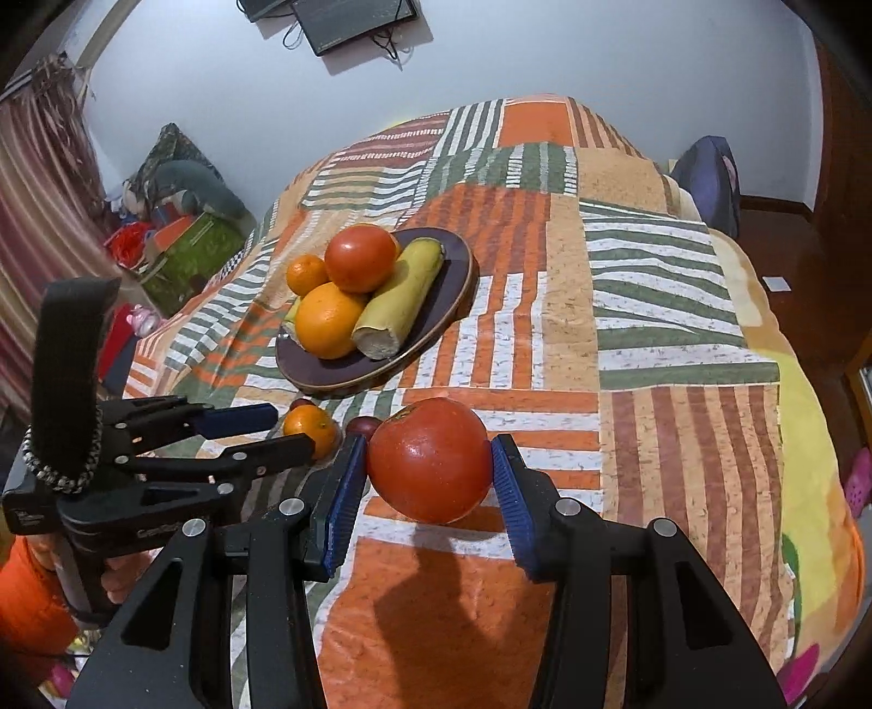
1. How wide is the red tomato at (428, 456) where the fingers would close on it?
Around 4.3cm.
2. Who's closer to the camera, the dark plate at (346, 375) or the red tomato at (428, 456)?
The red tomato.
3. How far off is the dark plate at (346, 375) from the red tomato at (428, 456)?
Around 14.8cm.
